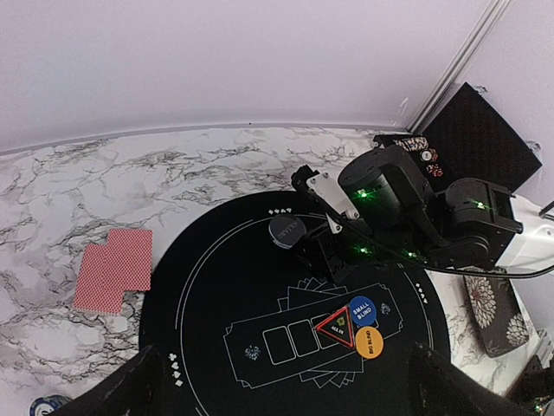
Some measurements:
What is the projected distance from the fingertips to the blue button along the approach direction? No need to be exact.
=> 0.25 m
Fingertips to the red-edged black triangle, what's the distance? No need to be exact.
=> 0.32 m
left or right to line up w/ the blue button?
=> right
